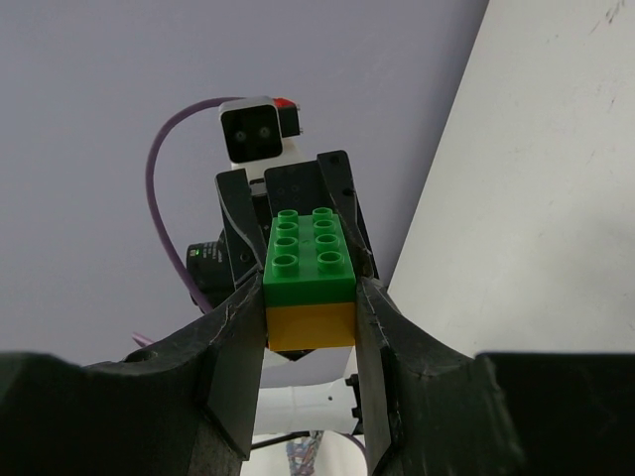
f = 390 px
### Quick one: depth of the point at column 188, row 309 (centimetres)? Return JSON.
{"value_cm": 79.5}

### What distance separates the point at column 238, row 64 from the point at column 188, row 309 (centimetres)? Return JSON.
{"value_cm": 48.1}

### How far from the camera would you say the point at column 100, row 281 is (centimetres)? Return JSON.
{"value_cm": 73.4}

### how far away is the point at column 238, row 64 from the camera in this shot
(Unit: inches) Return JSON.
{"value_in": 24.7}

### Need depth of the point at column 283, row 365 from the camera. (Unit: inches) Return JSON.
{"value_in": 36.4}

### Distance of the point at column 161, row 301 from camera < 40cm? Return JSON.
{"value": false}

